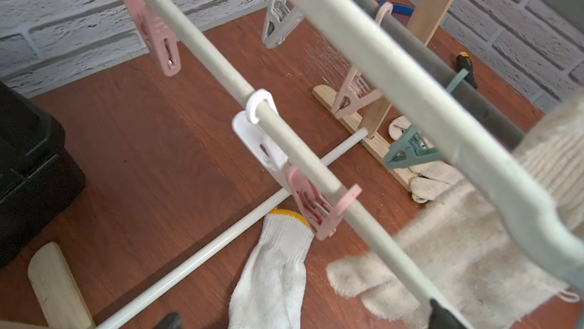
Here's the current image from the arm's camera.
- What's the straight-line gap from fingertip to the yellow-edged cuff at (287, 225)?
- About 281 mm
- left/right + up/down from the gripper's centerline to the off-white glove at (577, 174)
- Right: 100 mm and up: 32 mm
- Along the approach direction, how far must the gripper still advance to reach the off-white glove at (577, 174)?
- About 32 mm
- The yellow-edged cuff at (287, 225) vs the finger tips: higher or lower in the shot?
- Higher
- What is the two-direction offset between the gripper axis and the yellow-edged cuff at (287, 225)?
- Left: 29 mm and down: 156 mm
